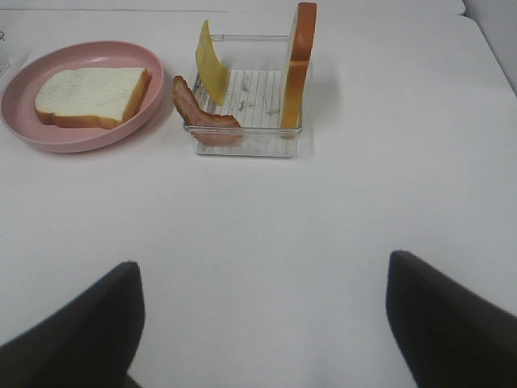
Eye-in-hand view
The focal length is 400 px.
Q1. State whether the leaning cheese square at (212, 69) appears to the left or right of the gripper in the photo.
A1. Left.

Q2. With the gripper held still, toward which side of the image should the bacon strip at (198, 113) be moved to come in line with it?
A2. Right.

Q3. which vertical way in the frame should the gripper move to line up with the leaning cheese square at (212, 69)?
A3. Up.

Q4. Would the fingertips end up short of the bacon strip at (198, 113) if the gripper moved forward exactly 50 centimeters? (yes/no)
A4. No.

